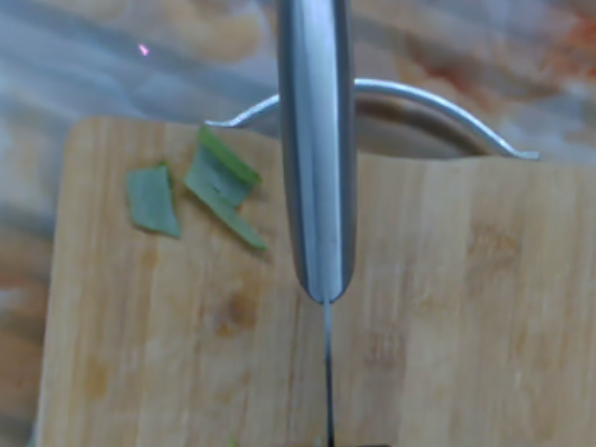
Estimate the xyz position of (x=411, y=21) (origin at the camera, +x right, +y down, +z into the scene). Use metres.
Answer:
(0.046, -0.083, 0.314)

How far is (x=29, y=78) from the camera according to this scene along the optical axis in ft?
1.039

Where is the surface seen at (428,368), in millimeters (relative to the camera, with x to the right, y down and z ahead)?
(50, 56, 291)

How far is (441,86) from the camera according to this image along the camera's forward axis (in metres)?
0.313

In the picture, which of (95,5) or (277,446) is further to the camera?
(95,5)

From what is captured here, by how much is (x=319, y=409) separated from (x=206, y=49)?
151mm

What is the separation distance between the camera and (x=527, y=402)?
0.951 ft

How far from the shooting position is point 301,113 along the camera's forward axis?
161mm

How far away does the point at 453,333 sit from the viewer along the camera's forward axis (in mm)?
292

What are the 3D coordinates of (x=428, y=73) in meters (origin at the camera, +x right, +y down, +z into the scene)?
(0.053, -0.061, 0.313)

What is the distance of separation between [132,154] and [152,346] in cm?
7.4

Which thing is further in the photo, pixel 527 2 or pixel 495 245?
pixel 527 2

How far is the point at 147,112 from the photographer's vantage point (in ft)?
1.034

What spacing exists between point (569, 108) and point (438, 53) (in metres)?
0.059

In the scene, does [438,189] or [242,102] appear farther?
[242,102]

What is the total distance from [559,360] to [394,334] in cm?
6.5

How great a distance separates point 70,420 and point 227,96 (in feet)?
0.463

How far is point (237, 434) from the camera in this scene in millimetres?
292

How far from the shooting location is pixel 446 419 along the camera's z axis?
0.290 m

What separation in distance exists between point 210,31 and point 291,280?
10.7cm

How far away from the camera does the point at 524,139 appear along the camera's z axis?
311mm
